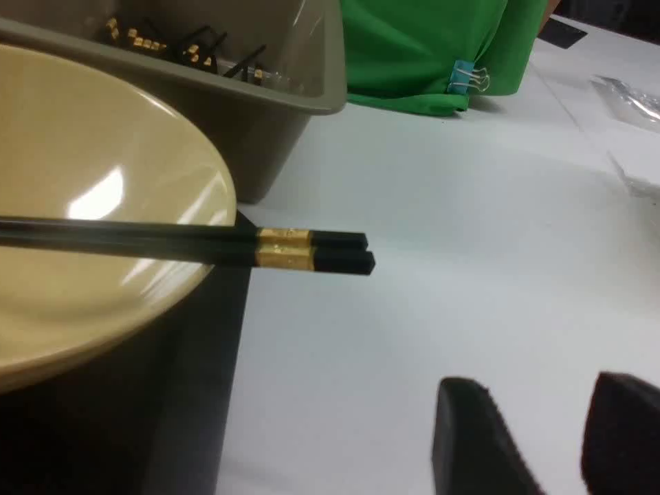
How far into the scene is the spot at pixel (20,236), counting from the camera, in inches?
Approximately 9.0 in.
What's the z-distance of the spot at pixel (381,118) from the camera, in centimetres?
Approximately 60.2 cm.
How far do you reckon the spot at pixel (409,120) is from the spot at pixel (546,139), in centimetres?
Approximately 16.3 cm.
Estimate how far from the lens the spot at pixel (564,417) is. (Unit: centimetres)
Approximately 33.7 cm.
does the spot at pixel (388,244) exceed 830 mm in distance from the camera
No.
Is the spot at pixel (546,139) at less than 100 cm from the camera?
Yes.
